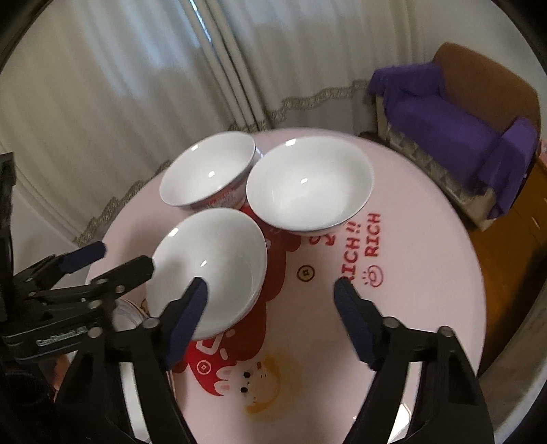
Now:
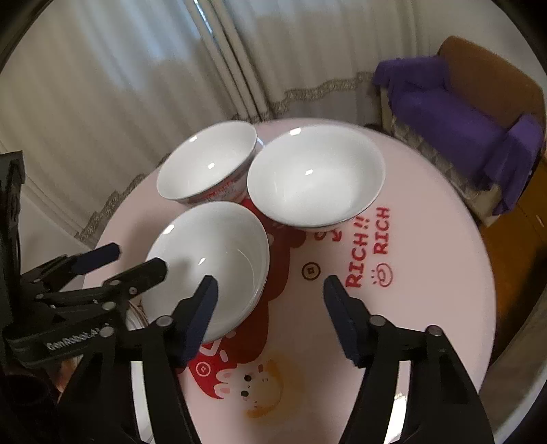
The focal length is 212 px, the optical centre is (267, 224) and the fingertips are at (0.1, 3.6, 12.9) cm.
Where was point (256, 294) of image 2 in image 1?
[254, 295]
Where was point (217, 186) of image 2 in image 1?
[218, 193]
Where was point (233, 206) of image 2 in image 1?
[232, 213]
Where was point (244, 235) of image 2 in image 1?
[243, 239]
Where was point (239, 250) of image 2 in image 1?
[238, 253]
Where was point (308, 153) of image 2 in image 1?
[303, 163]
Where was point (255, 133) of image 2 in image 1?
[253, 144]
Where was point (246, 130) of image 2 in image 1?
[245, 141]
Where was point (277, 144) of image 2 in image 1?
[274, 154]
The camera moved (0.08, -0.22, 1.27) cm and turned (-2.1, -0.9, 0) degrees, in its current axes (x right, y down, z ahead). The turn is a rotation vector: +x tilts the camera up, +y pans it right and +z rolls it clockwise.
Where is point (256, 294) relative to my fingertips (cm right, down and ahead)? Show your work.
Match in image 1: (254, 295)
Lens distortion: small
With the camera's turn undone = (254, 295) rotated by (2.1, 0.9, 0) degrees = (257, 286)
Shift in y = 286 - 294 = -8 px, too small to triangulate
Depth ≈ 12.5 cm
Right of the camera ≈ -0.7 cm
Down from the camera ≈ 4.3 cm
From the fingertips = (right, down, depth) - fingertips = (-0.7, 4.3, 12.5) - (0.1, 3.6, 12.9) = (-0.8, 0.7, -0.4) cm
Between the fingers? yes
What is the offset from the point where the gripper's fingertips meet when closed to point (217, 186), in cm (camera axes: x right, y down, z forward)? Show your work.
Match in image 1: (218, 193)
Lens distortion: small
With the camera's turn undone = (218, 193) rotated by (2.1, 0.9, 0) degrees = (221, 185)
Shift in x = 221 - 217 = 4 px, too small to triangulate
Depth ≈ 18.0 cm
Right of the camera ≈ -4.4 cm
Down from the camera ≈ -3.4 cm
From the fingertips = (right, down, depth) - fingertips = (-4.4, -3.4, 18.0) - (0.1, 3.6, 12.9) = (-4.5, -7.0, 5.1) cm
Between the fingers? no
